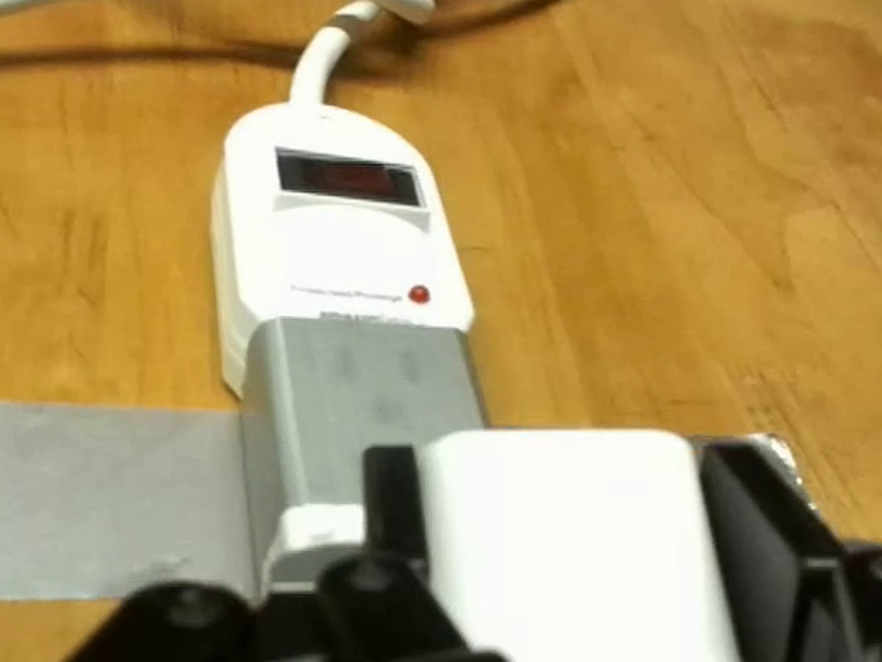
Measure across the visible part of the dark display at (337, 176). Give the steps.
Real size ≈ 3.1 cm
Endpoints: (278, 169), (415, 187)
Size in pixels = sqrt((415 - 278)^2 + (187 - 169)^2) = 138 px
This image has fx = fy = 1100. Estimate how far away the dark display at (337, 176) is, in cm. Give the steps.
Distance = focal length * real size / size in pixels = 1100 * 3.1 / 138 = 24.7 cm
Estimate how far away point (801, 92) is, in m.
0.410
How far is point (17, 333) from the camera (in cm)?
23.2
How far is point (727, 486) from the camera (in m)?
0.159
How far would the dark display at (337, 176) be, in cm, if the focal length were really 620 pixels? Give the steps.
Distance = focal length * real size / size in pixels = 620 * 3.1 / 138 = 13.9 cm
